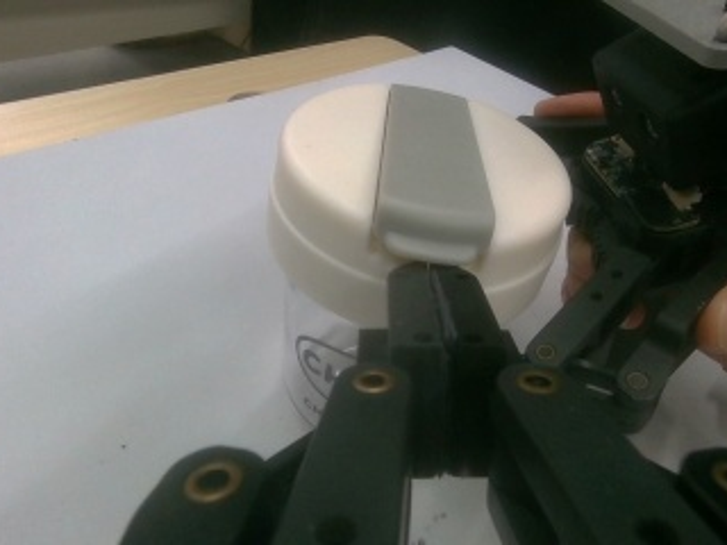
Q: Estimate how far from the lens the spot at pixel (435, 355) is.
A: Roughly 3.0in.
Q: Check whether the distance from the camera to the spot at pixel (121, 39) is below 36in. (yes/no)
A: No.
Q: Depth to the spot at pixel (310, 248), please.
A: Roughly 4.1in.
